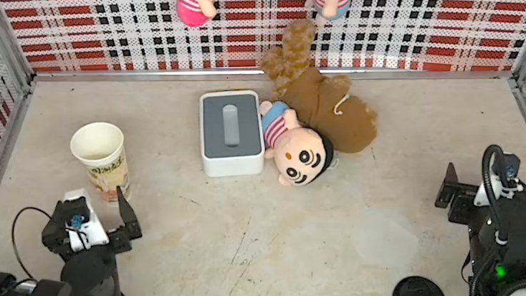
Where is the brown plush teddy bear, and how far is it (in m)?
(319, 99), 1.035 m
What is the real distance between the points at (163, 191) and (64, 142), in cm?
26.9
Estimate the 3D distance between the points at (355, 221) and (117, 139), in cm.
47.3
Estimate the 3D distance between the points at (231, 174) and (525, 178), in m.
0.592
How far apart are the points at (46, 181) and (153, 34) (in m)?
0.403
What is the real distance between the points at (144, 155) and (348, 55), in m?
0.549
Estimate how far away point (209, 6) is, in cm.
100.0
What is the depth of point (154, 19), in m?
1.180
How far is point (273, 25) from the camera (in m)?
1.205
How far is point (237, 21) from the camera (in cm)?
118.4
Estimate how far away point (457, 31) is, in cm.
120.8
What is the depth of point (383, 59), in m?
1.285
